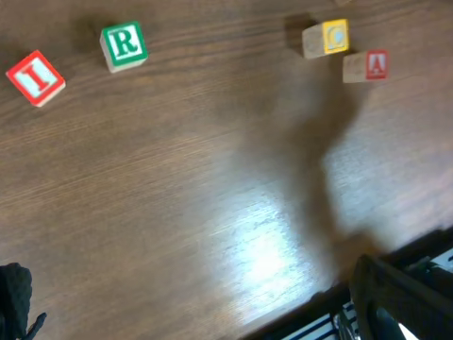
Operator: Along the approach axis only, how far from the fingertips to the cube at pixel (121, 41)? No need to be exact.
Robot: 0.19 metres
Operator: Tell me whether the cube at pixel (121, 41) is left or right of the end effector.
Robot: Left
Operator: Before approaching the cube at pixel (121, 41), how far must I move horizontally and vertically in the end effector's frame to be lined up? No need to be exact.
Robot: Left 0.05 metres; up 0.06 metres
